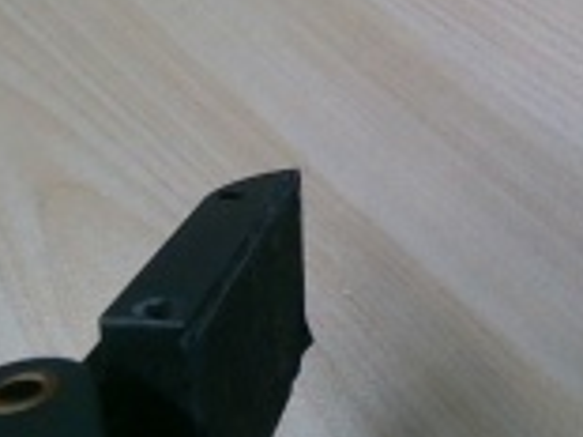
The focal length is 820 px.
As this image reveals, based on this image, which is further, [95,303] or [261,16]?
[261,16]

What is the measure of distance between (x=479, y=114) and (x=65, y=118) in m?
0.08

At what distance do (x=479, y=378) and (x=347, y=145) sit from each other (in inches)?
1.95

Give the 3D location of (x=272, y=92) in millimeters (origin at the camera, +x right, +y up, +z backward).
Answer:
(-3, 24, -159)

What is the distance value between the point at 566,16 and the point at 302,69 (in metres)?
0.05

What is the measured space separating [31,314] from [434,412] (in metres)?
0.07

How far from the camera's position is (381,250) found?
0.13 m

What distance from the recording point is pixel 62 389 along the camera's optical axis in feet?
0.22

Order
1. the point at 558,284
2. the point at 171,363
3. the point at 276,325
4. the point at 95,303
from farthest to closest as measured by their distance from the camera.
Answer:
1. the point at 95,303
2. the point at 558,284
3. the point at 276,325
4. the point at 171,363

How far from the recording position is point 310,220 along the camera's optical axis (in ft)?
0.46

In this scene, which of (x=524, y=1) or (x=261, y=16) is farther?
(x=261, y=16)

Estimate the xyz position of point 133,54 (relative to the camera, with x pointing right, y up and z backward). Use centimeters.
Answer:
(-3.1, 3.4, -17.6)

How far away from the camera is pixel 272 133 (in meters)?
0.15

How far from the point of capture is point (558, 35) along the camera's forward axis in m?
0.14

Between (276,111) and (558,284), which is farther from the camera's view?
(276,111)

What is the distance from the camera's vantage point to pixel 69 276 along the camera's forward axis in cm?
15.3

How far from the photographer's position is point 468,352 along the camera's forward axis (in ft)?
0.39

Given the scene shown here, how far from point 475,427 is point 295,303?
37 mm

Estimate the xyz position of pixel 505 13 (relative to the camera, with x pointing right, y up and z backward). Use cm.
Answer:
(4.0, 3.9, -14.9)

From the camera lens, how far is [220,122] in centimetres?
15.9

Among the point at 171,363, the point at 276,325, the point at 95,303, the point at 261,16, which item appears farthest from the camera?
the point at 261,16

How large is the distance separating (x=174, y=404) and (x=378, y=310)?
64 mm

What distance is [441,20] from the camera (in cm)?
15.3
